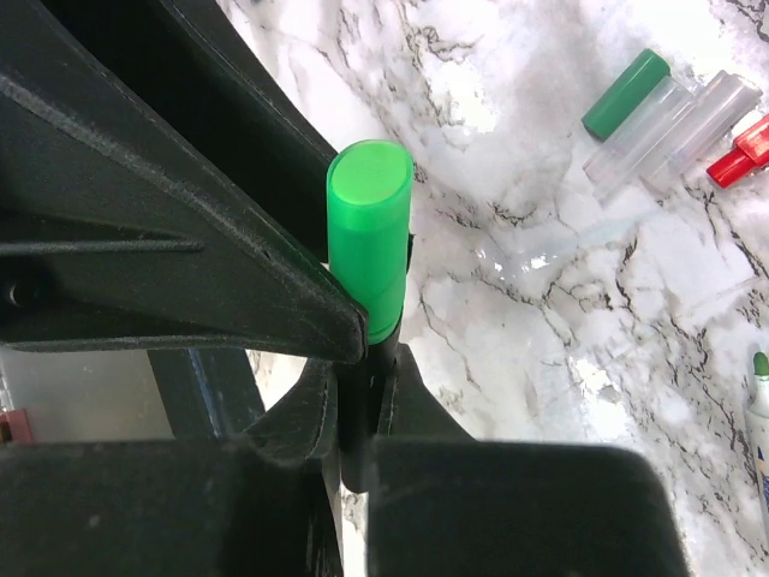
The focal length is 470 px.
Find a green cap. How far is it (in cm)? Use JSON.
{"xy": [369, 177], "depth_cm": 8.1}
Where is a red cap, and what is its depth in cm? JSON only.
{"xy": [749, 155], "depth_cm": 14.4}
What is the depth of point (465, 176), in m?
0.212
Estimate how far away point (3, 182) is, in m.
0.084
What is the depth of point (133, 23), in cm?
9.7
